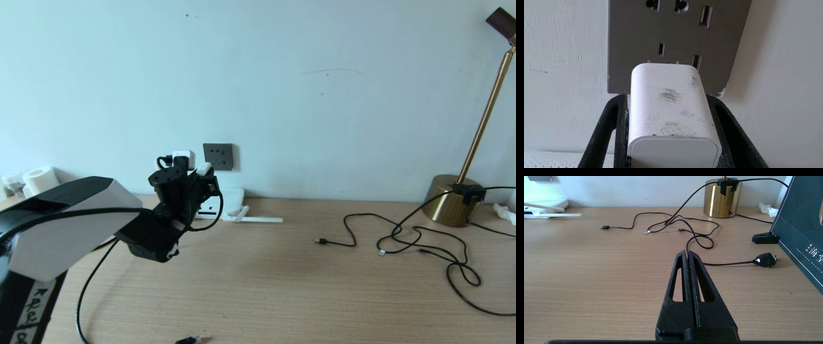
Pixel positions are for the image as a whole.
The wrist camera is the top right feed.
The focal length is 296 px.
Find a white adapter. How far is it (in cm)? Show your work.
Pixel: (672, 148)
Opposite edges: (627, 149), (721, 150)
Apparent span = √((721 - 627)² + (150 - 149)²) = 94 px
Real span ≈ 2.8 cm
Distance from the camera = focal length × real span / apparent span = 296 × 2.8 / 94 = 8.8 cm
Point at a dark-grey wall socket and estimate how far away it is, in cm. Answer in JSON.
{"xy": [682, 17], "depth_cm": 17.6}
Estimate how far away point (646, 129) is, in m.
0.084
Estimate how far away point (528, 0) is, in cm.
17.8
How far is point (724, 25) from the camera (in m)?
0.179
